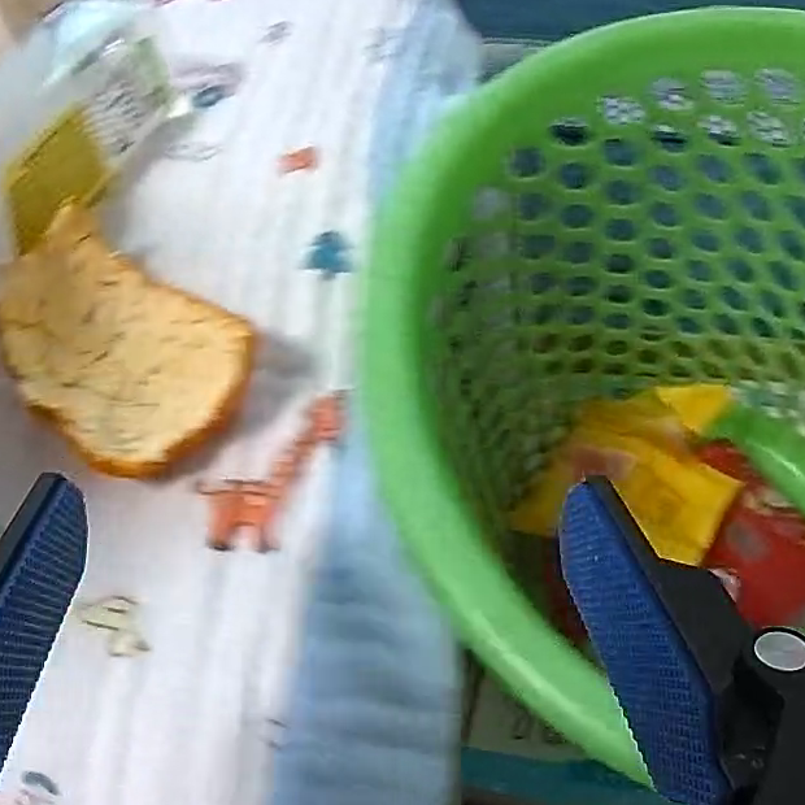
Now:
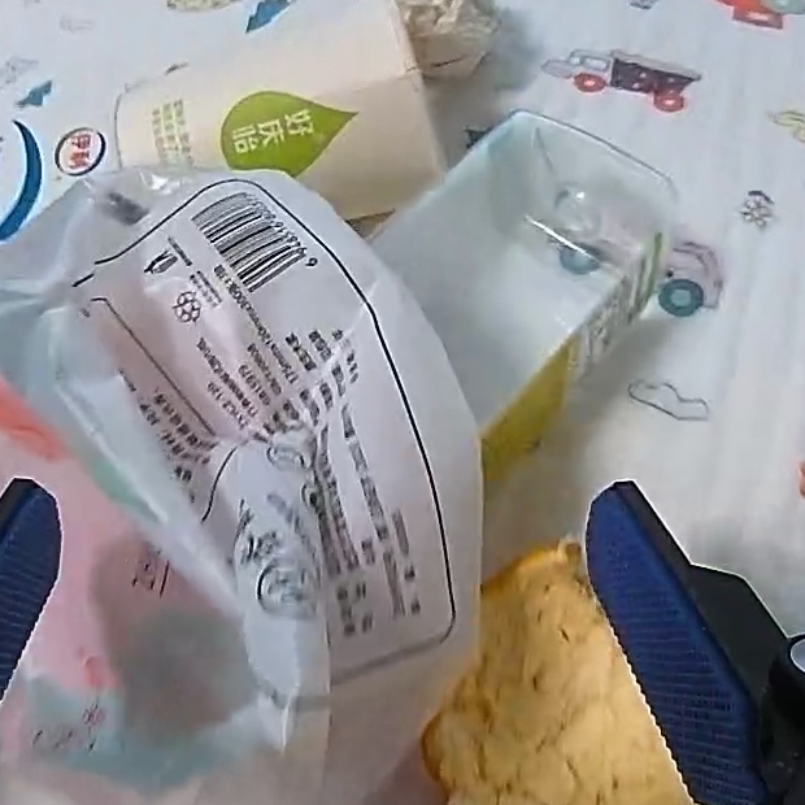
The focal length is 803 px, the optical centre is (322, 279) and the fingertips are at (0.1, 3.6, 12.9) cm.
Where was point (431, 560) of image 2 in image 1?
out of view
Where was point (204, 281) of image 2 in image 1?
out of view
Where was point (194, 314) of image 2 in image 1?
out of view
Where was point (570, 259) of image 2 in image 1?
[82, 65]
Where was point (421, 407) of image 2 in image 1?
out of view
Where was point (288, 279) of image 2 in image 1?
out of view
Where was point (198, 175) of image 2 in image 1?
out of view
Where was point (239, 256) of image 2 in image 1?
out of view
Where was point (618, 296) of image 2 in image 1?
[121, 81]
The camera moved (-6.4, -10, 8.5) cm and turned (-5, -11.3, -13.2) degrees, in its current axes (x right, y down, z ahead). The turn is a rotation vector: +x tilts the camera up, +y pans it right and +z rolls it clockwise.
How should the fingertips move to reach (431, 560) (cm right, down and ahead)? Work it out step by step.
Match in image 1: out of view, so can't triangulate
Estimated depth ≈ 12.4 cm
Right of the camera ≈ 1.8 cm
Down from the camera ≈ 4.6 cm
From the fingertips = (right, down, depth) - fingertips = (1.8, 4.6, 12.4) - (0.1, 3.6, 12.9) = (1.7, 1.0, -0.5) cm
If I closed now, would that point be between the fingertips? yes
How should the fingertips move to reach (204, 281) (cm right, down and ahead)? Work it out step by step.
Match in image 1: out of view, so can't triangulate
Estimated depth ≈ 15.0 cm
Right of the camera = (x - centre x) * depth / focal length = (204 - 322) * 15.0 / 803 = -2.2 cm
Down from the camera = (y - centre y) * depth / focal length = (281 - 279) * 15.0 / 803 = 0.0 cm
From the fingertips = (right, down, depth) - fingertips = (-2.2, 0.0, 15.0) - (0.1, 3.6, 12.9) = (-2.3, -3.6, 2.1) cm
If I closed now, would that point be between the fingertips? no
